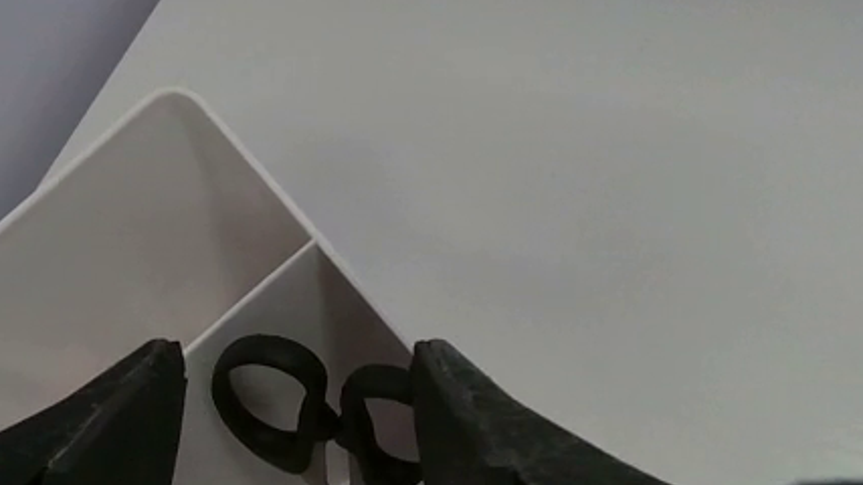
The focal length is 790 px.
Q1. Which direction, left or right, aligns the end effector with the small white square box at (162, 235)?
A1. left

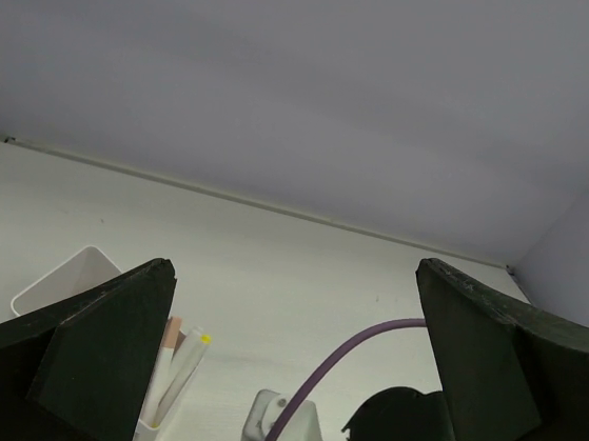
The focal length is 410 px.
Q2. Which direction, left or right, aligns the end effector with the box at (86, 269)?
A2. left

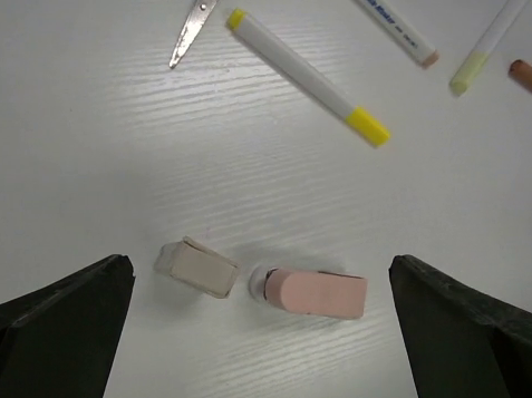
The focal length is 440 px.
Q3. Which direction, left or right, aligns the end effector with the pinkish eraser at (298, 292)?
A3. right

